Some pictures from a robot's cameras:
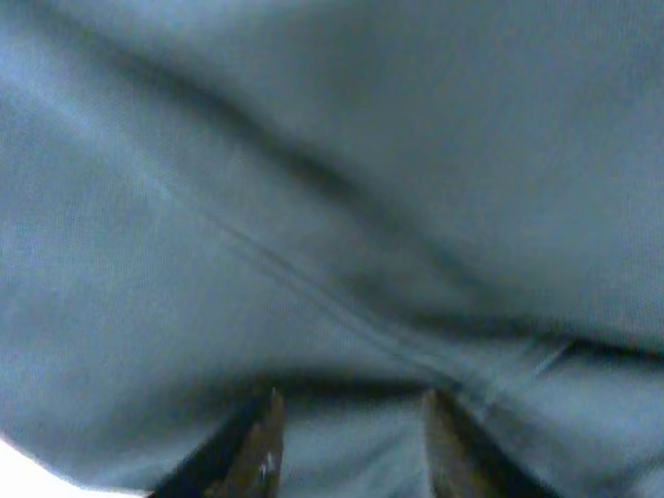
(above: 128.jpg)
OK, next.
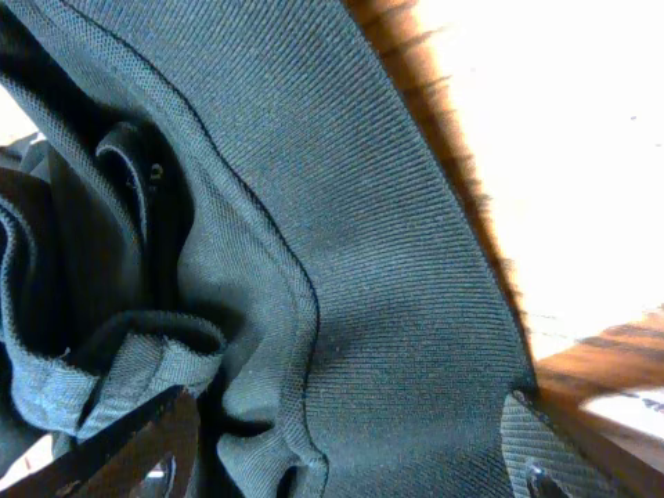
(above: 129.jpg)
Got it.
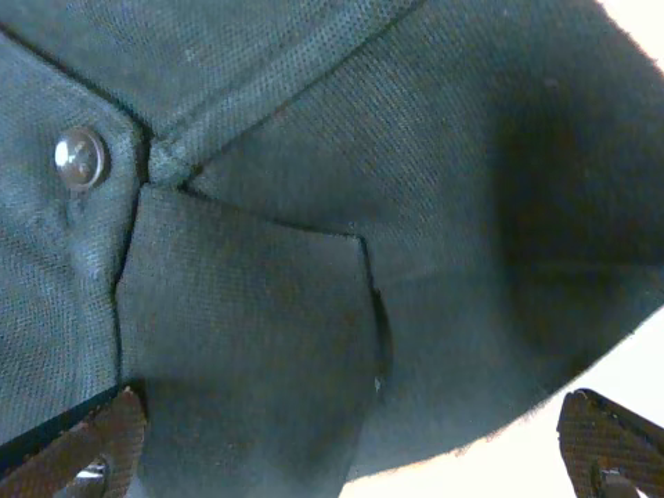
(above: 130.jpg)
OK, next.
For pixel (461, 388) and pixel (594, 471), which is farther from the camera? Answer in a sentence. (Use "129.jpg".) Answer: I'd go with pixel (461, 388).
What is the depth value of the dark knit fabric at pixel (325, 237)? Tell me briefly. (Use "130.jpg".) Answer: 10.4 centimetres, roughly.
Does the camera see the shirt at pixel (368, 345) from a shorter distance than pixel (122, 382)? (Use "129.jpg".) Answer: Yep
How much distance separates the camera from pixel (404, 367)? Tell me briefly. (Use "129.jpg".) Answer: About 10.7 centimetres from the camera.
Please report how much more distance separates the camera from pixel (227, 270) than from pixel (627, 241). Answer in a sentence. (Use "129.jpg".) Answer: The gap is 6.3 centimetres.
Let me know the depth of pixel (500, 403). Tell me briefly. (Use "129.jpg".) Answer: Somewhere near 9.6 centimetres.
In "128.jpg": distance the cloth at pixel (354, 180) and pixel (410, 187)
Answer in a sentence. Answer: I'd say 1.6 centimetres.
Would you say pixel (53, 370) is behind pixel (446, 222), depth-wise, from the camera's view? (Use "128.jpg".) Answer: Yep
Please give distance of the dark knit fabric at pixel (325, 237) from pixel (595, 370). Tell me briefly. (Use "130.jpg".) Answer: 8.1 centimetres
